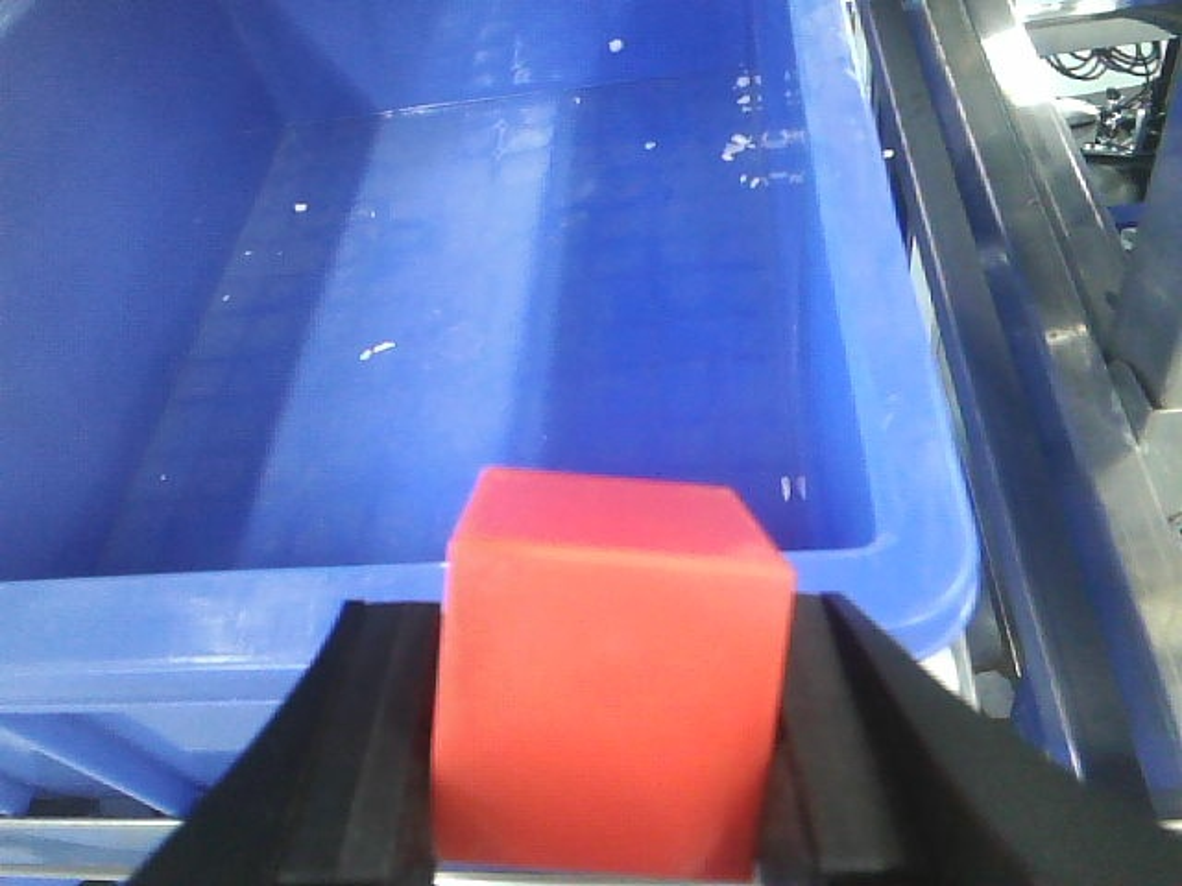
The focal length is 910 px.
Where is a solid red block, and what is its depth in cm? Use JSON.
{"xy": [617, 610], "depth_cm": 8.6}
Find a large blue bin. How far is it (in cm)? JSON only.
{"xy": [342, 257], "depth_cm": 52.9}
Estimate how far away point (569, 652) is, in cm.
8.6
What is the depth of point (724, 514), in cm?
10.4
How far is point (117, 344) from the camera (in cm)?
44.5
